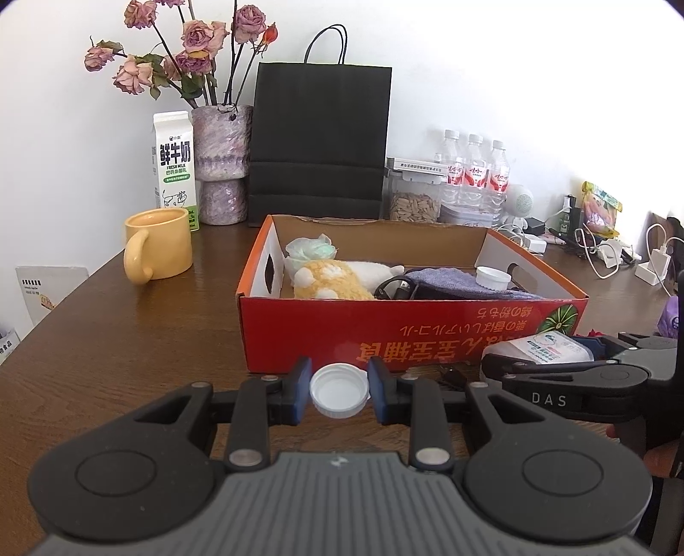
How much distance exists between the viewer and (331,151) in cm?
55.6

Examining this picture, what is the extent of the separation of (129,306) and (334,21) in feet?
2.222

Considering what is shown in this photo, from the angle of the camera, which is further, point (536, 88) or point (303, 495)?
point (536, 88)

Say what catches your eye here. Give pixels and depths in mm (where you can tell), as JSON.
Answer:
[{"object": "clear cotton bud box", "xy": [542, 347]}, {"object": "small white bottle cap", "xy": [340, 391], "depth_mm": 127}, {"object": "yellow mug", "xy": [158, 244], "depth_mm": 358}, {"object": "red cardboard box", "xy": [384, 329], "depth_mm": 232}]

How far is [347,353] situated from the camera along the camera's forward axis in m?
0.241

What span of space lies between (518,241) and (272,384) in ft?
2.191

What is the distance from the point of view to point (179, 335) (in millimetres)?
280

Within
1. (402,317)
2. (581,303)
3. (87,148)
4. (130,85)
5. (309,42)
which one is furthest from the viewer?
(87,148)

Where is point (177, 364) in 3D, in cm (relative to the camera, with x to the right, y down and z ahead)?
(-14.0, 6.8, 24.3)

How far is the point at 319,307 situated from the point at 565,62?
950 mm

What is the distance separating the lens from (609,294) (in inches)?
17.55

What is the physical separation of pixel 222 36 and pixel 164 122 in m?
0.187

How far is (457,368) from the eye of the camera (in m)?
0.263

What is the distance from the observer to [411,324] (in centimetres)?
23.3

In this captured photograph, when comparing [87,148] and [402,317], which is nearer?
[402,317]

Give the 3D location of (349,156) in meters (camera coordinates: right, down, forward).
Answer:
(0.017, -0.239, 0.559)

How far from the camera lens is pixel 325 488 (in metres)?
0.050

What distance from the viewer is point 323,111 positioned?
1.723 feet
